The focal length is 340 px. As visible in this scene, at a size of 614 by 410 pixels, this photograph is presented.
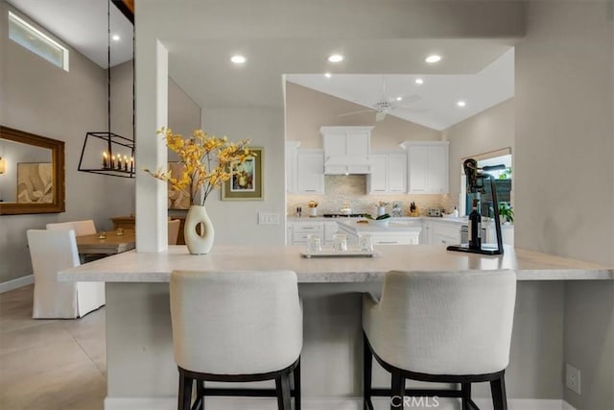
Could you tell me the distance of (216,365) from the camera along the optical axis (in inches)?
49.8

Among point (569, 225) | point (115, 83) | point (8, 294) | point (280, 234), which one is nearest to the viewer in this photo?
point (569, 225)

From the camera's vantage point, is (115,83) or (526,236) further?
(115,83)

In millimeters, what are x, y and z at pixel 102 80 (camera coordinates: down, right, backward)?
(-2388, -3922, -6480)

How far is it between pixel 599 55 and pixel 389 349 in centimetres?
157

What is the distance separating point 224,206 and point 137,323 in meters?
1.91

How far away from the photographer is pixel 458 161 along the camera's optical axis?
6527 millimetres

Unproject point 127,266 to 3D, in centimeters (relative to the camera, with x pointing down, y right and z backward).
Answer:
(28, -83, -155)

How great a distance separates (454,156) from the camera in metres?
6.68

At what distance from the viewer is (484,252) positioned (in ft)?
6.27

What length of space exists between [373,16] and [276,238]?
2.32m

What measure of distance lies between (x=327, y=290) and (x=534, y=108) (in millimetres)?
1570

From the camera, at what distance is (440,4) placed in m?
1.95

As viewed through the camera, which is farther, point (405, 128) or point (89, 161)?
point (405, 128)

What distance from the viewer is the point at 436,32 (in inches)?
77.1

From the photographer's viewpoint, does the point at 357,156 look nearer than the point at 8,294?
No

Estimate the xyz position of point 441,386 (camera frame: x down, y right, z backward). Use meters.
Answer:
(0.99, 0.74, -1.85)

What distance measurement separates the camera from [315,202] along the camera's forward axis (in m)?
7.32

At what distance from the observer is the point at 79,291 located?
343 cm

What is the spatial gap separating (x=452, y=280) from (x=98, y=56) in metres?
7.16

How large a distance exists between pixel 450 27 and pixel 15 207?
5521 mm

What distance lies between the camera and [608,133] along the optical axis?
4.80ft

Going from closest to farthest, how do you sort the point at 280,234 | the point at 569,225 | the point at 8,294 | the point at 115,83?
the point at 569,225 < the point at 280,234 < the point at 8,294 < the point at 115,83
